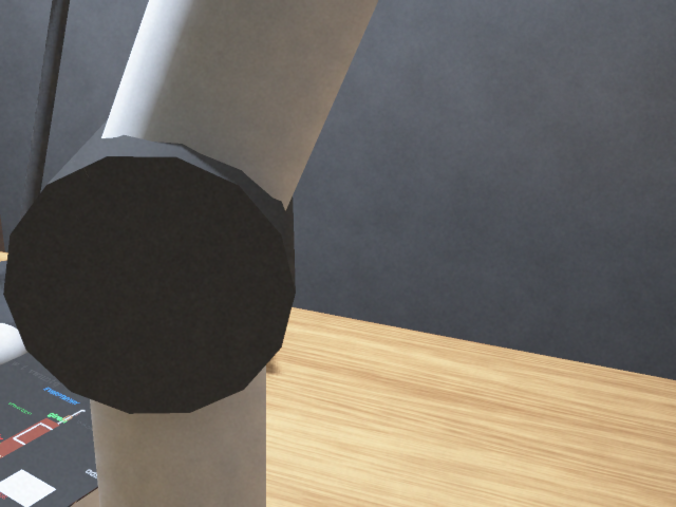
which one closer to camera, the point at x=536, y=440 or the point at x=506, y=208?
point at x=536, y=440

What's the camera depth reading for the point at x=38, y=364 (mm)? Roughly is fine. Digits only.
494

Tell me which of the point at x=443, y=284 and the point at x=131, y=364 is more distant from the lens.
point at x=443, y=284

